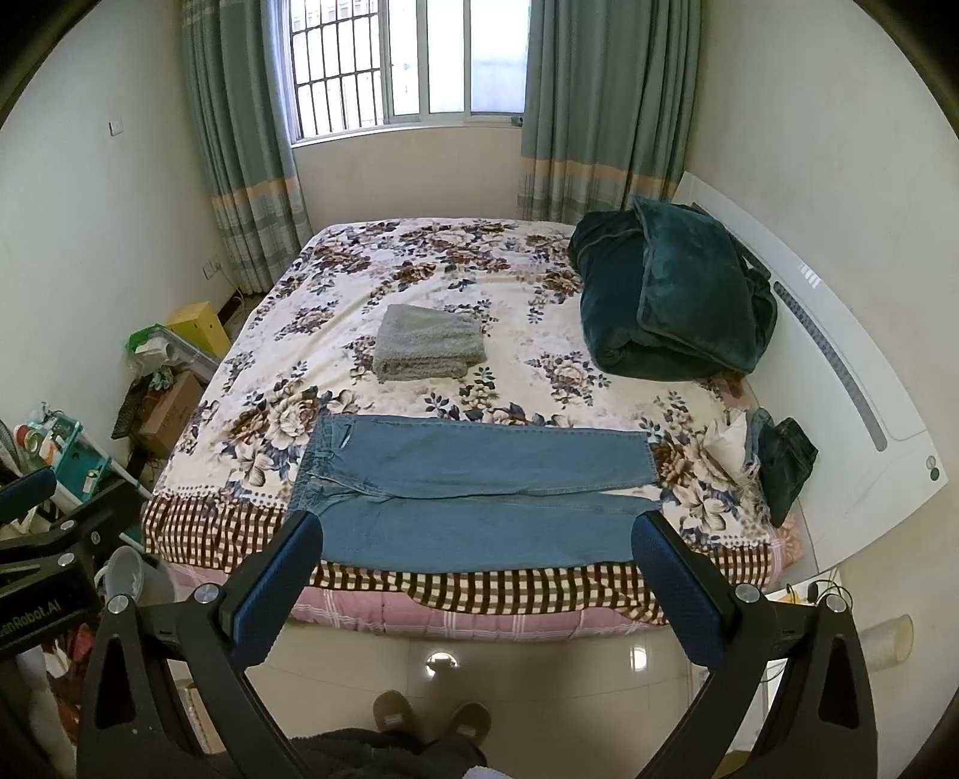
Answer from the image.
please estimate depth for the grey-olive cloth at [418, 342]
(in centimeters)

Roughly 95.6 cm from the viewpoint.

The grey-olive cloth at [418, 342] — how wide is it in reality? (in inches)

Something like 11.6 in.

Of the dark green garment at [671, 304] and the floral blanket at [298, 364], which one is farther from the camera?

The floral blanket is deeper.

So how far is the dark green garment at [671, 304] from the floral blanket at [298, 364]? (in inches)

Somewhere around 43.3 in.

